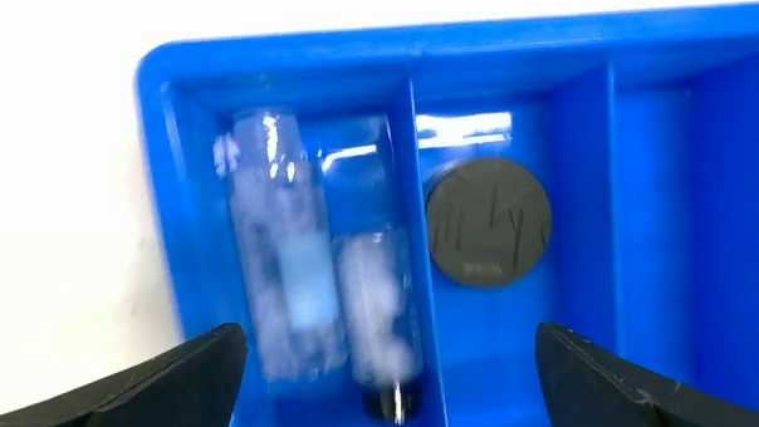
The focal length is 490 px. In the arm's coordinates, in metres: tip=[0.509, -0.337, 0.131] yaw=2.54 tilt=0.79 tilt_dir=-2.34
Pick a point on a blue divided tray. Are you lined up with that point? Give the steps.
Blue divided tray: at (657, 122)
Going straight down, the gripper lands at: (366, 300)
Gap right in the image ≈ 0.158 m
Gap up in the image ≈ 0.086 m
Image right, in the arm's axes = (cos(yaw), sin(yaw)) = (cos(2.54), sin(2.54)) = (-0.824, 0.566)
Image up, in the arm's axes = (-sin(yaw), cos(yaw)) = (-0.566, -0.824)
Move = gap right · image right + gap up · image up = 0.158 · (-0.824, 0.566) + 0.086 · (-0.566, -0.824) = (-0.179, 0.019) m
New position = tip + move = (0.509, -0.337) + (-0.179, 0.019) = (0.330, -0.318) m
Distance to move = √((-0.179)² + 0.019²) = 0.180 m
Lined up (within 0.02 m)? 0.180 ≥ 0.02, so no
